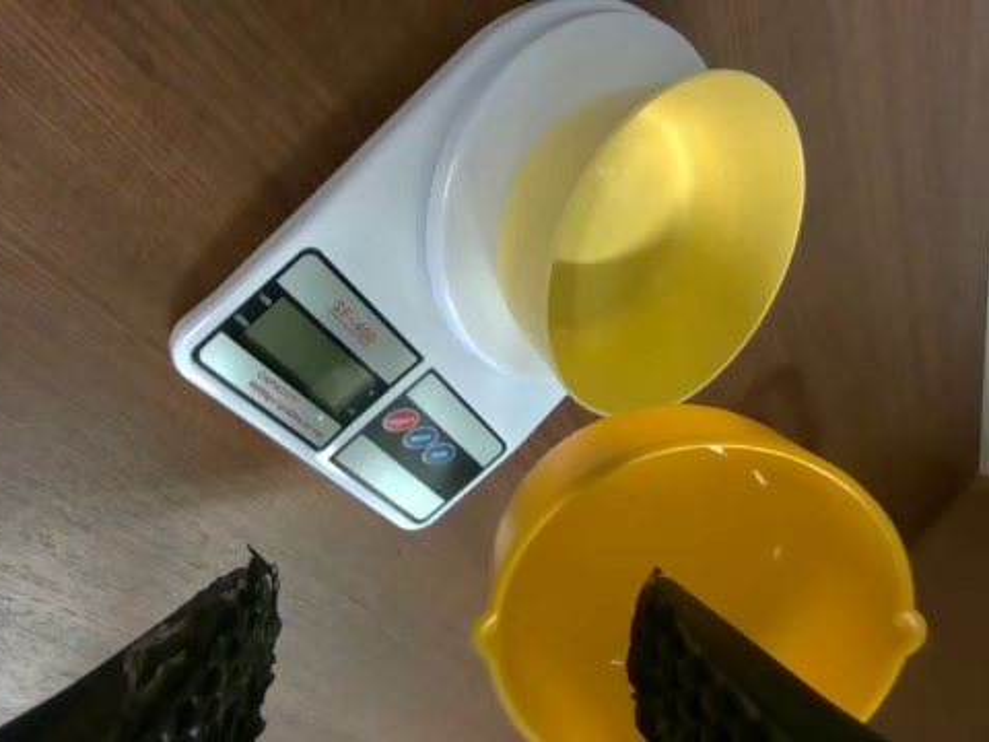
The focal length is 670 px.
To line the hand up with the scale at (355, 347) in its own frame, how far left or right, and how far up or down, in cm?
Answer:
Go 4.0 cm left and 2.9 cm down.
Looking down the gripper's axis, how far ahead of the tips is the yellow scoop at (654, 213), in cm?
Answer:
20.0 cm forward.
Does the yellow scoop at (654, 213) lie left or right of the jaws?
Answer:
Right, that's it.
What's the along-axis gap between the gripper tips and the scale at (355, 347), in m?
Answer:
0.156 m along the approach axis.
